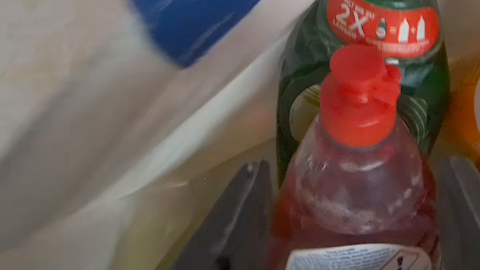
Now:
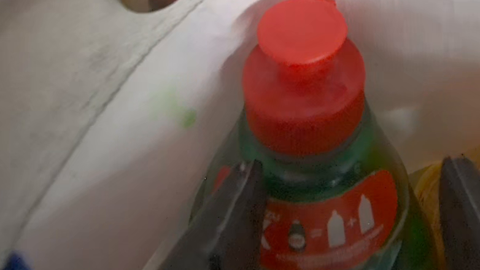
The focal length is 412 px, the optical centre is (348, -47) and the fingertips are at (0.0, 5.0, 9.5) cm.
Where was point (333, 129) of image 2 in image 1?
out of view
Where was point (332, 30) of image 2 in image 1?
out of view
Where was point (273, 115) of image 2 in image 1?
out of view
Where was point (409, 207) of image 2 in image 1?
[441, 46]
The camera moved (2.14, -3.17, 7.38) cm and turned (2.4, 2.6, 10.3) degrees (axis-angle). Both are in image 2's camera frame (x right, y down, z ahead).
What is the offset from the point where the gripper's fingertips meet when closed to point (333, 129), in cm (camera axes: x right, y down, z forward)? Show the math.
Match in image 1: out of view, so can't triangulate
Estimated depth ≈ 9.7 cm
Right of the camera ≈ -0.3 cm
Down from the camera ≈ 3.9 cm
From the fingertips = (right, down, depth) − fingertips = (-0.3, 3.9, 9.7) − (0.0, 5.0, 9.5) = (-0.3, -1.1, 0.2) cm
Would the fingertips close on that exact spot? maybe
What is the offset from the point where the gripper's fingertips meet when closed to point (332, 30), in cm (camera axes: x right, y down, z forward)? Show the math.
Match in image 1: out of view, so can't triangulate
Estimated depth ≈ 9.7 cm
Right of the camera = (x − centre x) × depth / focal length = (332 − 348) × 9.7 / 412 = -0.4 cm
Down from the camera = (y − centre y) × depth / focal length = (30 − (-47)) × 9.7 / 412 = 1.8 cm
From the fingertips = (right, down, depth) − fingertips = (-0.4, 1.8, 9.7) − (0.0, 5.0, 9.5) = (-0.4, -3.2, 0.2) cm
Would the fingertips close on that exact spot? no
